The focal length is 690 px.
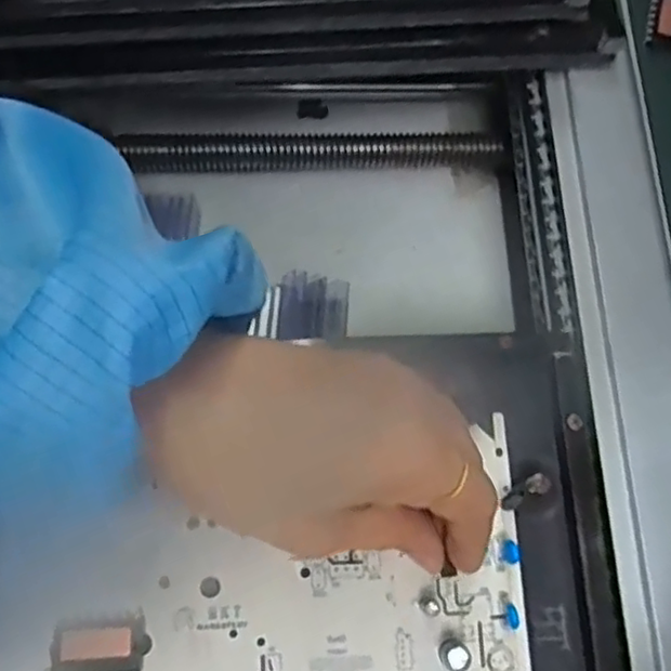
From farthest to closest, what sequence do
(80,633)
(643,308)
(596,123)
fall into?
(596,123) > (643,308) > (80,633)

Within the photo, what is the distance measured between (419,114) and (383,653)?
0.343 metres

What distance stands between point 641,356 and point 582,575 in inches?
3.78

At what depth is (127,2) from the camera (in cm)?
30.1

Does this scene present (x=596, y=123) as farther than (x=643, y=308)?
Yes

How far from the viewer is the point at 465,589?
27.6 centimetres

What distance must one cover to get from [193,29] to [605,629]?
0.308 m

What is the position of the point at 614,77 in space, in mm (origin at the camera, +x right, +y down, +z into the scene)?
(140, -129, 340)

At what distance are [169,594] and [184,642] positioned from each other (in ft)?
0.061

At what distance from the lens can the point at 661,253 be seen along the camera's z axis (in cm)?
31.7

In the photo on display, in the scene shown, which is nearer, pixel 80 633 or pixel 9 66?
pixel 80 633

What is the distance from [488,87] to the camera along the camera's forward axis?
44.7 cm

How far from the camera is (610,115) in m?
0.338

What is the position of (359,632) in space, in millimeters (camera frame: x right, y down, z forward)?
(10, 116, 271)

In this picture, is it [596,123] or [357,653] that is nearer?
[357,653]

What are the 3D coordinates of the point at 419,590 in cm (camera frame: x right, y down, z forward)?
(3.4, 10.1, 27.5)

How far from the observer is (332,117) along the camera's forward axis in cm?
47.2

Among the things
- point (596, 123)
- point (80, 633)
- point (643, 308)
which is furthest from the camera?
point (596, 123)

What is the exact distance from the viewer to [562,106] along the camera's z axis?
34.0 centimetres

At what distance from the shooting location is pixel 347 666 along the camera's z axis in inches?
10.55

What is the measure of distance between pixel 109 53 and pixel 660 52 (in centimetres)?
27.1

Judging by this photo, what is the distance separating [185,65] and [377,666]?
276 mm

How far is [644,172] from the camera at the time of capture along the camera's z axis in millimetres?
332
